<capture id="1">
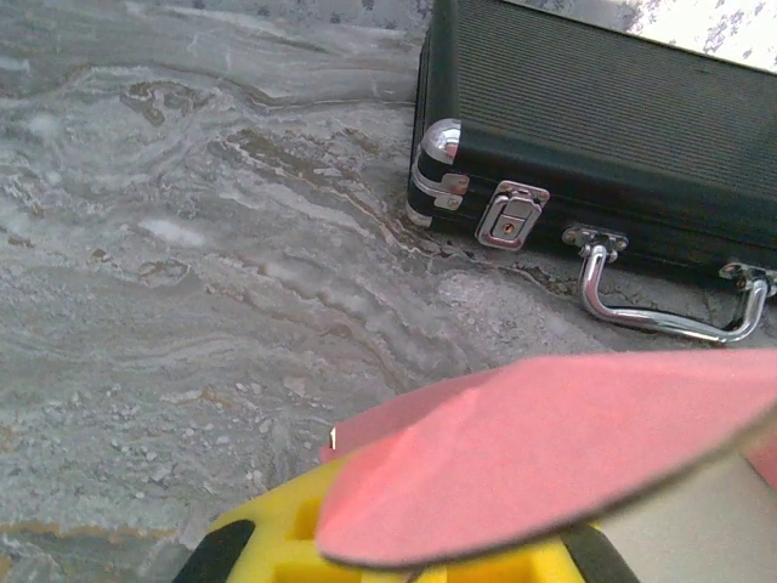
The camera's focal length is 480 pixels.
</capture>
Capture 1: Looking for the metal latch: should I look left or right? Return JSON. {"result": "right"}
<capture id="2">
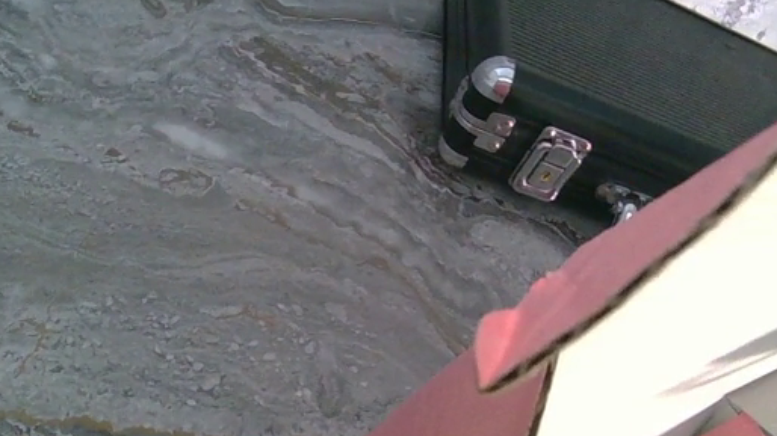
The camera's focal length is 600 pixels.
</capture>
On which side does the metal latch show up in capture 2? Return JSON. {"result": "right"}
